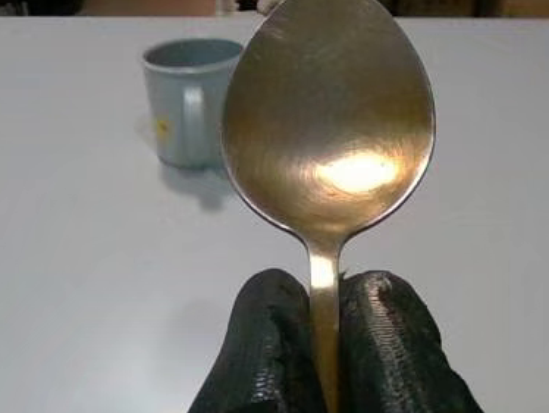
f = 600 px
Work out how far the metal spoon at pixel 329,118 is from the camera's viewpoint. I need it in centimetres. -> approx. 12.3 cm
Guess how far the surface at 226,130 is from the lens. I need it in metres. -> approx. 0.123 m
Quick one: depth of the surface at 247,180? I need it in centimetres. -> approx. 12.1 cm
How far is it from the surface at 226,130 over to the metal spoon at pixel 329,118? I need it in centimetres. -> approx. 2.1 cm
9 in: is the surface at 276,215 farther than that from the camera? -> no
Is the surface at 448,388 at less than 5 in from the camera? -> yes
